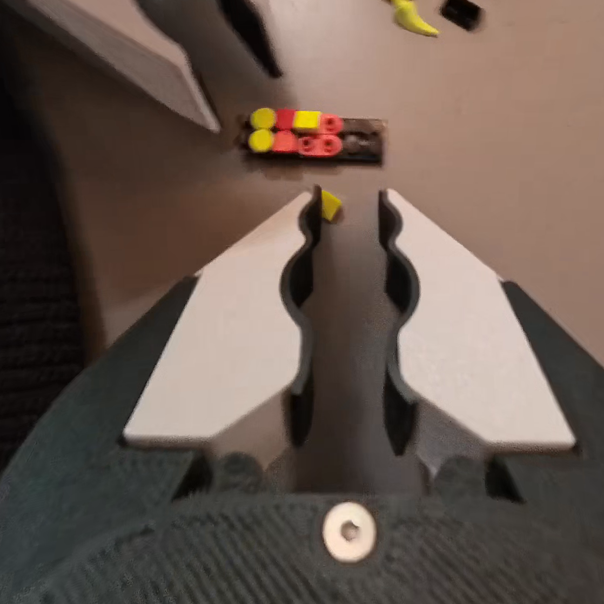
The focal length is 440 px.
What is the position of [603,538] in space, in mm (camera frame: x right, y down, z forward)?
(37, 28, 54)

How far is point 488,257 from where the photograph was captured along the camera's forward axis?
148mm

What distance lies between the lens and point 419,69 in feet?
0.49

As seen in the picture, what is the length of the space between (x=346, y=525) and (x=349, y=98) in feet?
0.47

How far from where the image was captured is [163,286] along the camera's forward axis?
16.8cm

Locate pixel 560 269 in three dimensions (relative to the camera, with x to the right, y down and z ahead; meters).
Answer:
(0.092, -0.012, 0.144)

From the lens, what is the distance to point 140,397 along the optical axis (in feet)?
0.25

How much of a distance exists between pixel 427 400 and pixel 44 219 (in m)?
0.15

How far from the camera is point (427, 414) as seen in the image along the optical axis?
0.232 ft

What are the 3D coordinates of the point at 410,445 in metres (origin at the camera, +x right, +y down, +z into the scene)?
(0.020, 0.024, 0.080)

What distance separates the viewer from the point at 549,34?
0.14 meters

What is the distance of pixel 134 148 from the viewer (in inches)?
6.66

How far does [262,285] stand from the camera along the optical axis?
0.308 ft

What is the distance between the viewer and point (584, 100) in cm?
14.1
